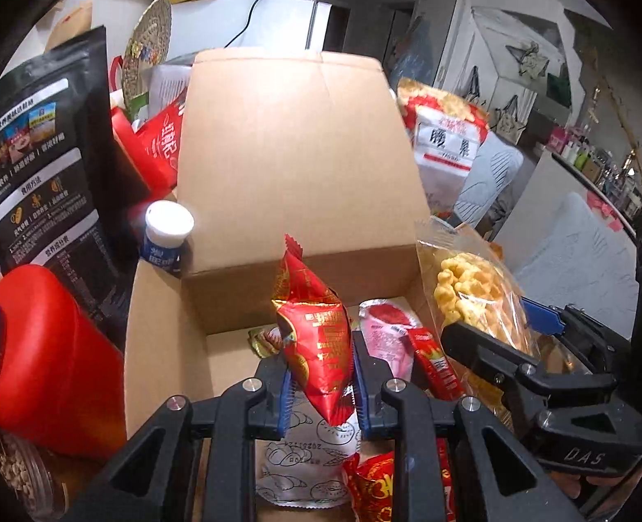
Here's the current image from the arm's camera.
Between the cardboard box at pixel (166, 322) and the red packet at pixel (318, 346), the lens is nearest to the red packet.
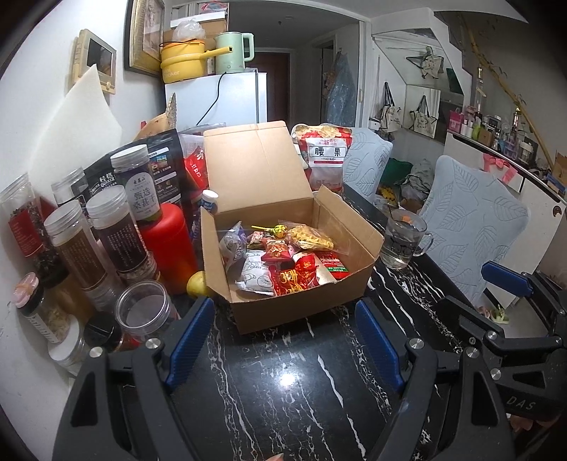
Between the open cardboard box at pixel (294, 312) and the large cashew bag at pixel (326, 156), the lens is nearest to the open cardboard box.
